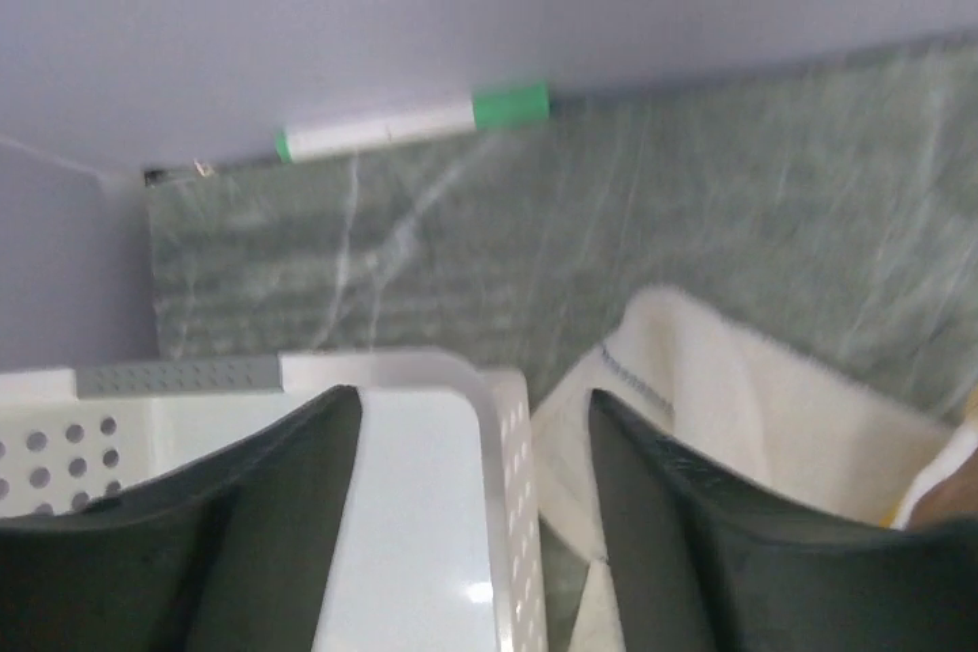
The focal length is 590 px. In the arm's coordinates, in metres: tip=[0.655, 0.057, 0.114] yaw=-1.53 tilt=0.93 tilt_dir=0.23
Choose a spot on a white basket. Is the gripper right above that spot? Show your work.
White basket: pixel (500, 408)
Where the gripper would land: (487, 393)
Gap right in the picture: about 0.002 m
Gap up in the picture: about -0.005 m
Picture right, in the arm's axes = (cos(yaw), sin(yaw)) = (cos(-1.53), sin(-1.53)) = (0.041, -0.999)
Picture up, in the arm's axes = (-sin(yaw), cos(yaw)) = (0.999, 0.041)
Move = gap right * picture right + gap up * picture up = 0.002 * (0.041, -0.999) + (-0.005) * (0.999, 0.041) = (-0.005, -0.002) m
Target = tip + move = (0.655, 0.057) + (-0.005, -0.002) = (0.650, 0.055) m
Distance to move = sqrt((-0.005)^2 + (-0.002)^2) = 0.005 m
Lined up (within 0.02 m)? 0.005 < 0.02, so yes
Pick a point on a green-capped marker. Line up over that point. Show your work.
Green-capped marker: pixel (412, 122)
Where the gripper would land: (487, 393)
Gap right in the picture: about -0.054 m
Gap up in the picture: about 0.106 m
Picture right, in the arm's axes = (cos(yaw), sin(yaw)) = (cos(-1.53), sin(-1.53)) = (0.041, -0.999)
Picture up, in the arm's axes = (-sin(yaw), cos(yaw)) = (0.999, 0.041)
Move = gap right * picture right + gap up * picture up = -0.054 * (0.041, -0.999) + 0.106 * (0.999, 0.041) = (0.104, 0.058) m
Target = tip + move = (0.655, 0.057) + (0.104, 0.058) = (0.759, 0.115) m
Distance to move = sqrt(0.104^2 + 0.058^2) = 0.119 m
Lined up before the move (within 0.02 m)? 0.119 >= 0.02, so no
